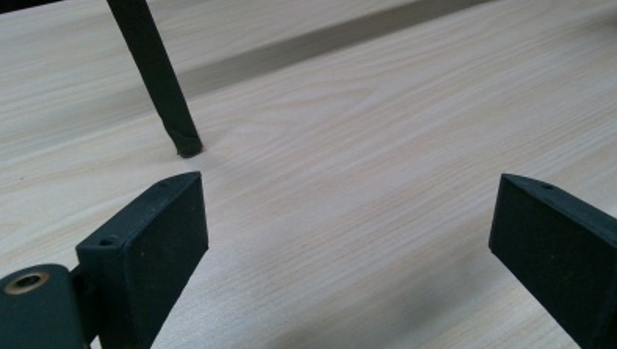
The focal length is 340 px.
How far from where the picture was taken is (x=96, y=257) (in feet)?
0.215

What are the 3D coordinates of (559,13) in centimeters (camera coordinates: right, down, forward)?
(27.0, -17.3, 35.4)

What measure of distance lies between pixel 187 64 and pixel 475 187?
28.6cm

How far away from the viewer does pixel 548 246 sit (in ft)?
0.260

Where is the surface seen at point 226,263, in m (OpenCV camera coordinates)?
(-0.045, 0.049, 0.188)

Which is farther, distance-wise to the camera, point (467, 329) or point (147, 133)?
point (147, 133)

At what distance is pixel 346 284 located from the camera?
17.4cm

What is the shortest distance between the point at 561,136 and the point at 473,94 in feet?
0.229

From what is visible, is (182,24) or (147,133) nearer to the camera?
(147,133)

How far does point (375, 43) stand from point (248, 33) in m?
0.143

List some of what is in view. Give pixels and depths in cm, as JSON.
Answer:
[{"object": "bench leg", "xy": [154, 71], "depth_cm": 19.9}]

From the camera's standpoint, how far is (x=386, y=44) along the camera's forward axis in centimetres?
33.5

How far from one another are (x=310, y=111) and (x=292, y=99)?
2.5cm

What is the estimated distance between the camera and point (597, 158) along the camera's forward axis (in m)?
0.215

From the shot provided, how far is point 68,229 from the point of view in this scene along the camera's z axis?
210 mm

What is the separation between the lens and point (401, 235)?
0.190 m

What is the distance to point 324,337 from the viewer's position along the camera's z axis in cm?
15.8

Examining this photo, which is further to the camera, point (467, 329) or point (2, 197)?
point (2, 197)
